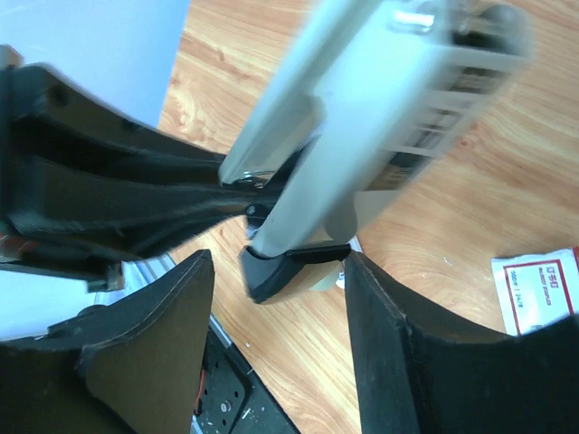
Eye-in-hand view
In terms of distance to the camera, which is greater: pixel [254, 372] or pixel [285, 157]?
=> pixel [254, 372]
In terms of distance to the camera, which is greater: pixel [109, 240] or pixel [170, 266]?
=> pixel [170, 266]
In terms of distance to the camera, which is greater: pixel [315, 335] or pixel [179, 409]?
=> pixel [315, 335]
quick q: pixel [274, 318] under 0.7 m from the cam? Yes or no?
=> yes
